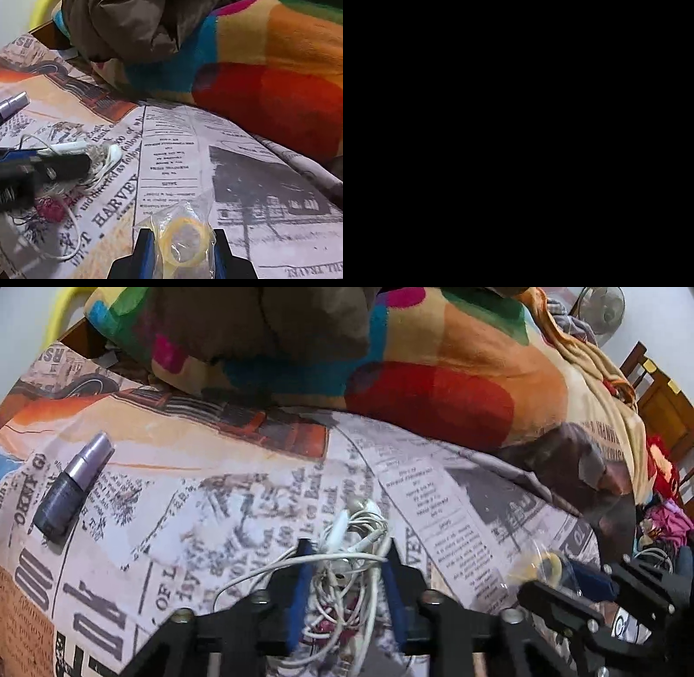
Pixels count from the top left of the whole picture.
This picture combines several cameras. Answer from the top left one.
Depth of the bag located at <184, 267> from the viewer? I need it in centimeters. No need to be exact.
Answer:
~11 cm
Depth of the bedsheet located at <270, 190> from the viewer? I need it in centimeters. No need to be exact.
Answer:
~17 cm
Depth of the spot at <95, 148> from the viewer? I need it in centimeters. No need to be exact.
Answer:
~20 cm
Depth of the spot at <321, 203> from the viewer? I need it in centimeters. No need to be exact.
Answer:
~16 cm
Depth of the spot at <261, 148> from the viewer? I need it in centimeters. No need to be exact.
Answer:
~23 cm
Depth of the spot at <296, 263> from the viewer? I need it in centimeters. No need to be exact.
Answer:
~13 cm
